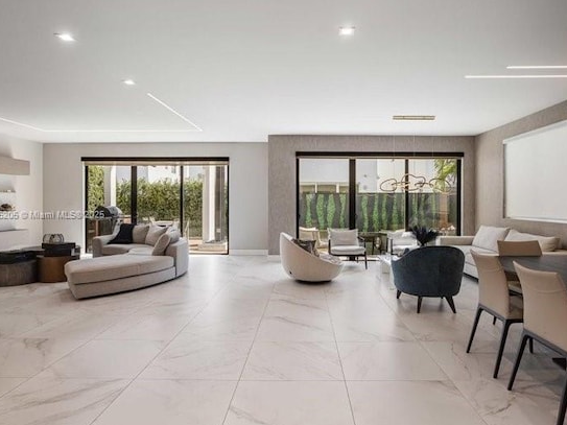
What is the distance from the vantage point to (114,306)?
5.12m

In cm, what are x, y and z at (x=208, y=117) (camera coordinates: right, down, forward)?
(-134, -171, 723)

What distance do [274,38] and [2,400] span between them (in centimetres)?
353

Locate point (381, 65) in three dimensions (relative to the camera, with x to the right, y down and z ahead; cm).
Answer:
(111, -166, 442)

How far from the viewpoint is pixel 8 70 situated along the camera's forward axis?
4894 millimetres

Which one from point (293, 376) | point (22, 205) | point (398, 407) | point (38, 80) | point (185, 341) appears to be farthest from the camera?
point (22, 205)

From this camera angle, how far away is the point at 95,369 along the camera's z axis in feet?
10.3

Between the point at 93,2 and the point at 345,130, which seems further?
the point at 345,130

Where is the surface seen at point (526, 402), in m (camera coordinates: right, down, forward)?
(1.59, 1.25, 2.51)

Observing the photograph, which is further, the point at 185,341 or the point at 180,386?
the point at 185,341

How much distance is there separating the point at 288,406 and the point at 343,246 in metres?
5.58

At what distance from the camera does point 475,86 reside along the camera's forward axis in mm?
5113

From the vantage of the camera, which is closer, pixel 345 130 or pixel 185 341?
pixel 185 341

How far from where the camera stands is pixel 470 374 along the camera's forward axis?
2.95m

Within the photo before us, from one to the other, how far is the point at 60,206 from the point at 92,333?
748 centimetres

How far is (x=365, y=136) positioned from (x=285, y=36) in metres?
5.47

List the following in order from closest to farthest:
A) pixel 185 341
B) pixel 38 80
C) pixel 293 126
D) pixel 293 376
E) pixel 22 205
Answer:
pixel 293 376 < pixel 185 341 < pixel 38 80 < pixel 293 126 < pixel 22 205

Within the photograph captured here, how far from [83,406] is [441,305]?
13.6 ft

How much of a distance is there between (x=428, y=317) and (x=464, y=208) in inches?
201

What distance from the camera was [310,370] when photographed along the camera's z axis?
3.06 meters

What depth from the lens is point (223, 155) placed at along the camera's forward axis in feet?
33.0

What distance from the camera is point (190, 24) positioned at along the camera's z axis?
355cm

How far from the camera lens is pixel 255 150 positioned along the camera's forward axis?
9.98 metres
